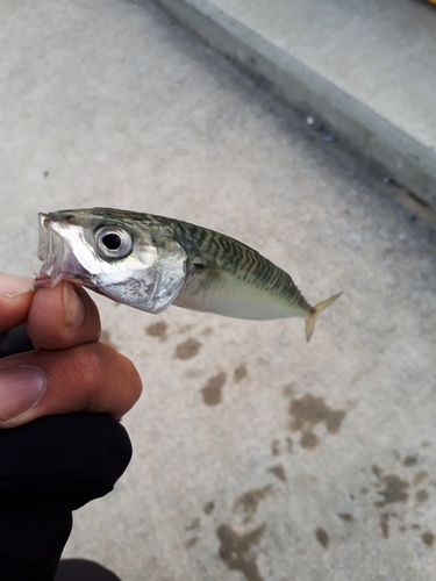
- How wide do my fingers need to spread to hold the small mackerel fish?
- The small mackerel fish: about 2.2 cm.
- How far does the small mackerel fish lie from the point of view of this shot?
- Estimated at 17.5 cm.
